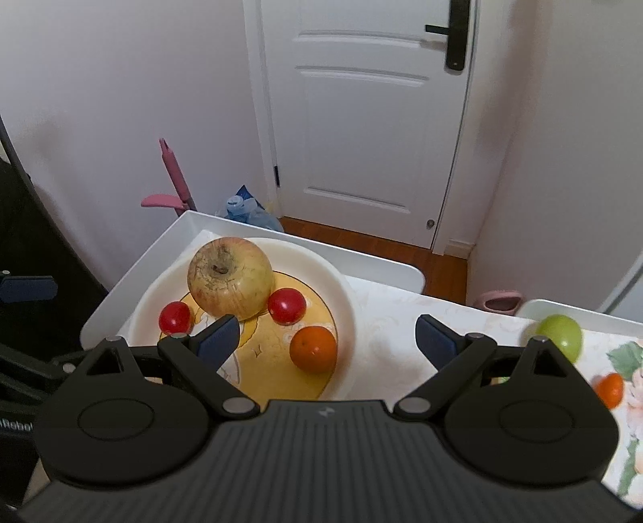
the tablecloth at pixel (394, 322) depth estimate (inches): 10.3
pixel (343, 318)–the white door at pixel (361, 120) distance (inches): 38.6
the orange at pixel (312, 348) observed depth (inches): 8.3
3D distance between the orange at pixel (312, 348) and the green fruit at pixel (560, 336) (inches): 8.3
viewer distance to pixel (295, 258) (inches): 11.3
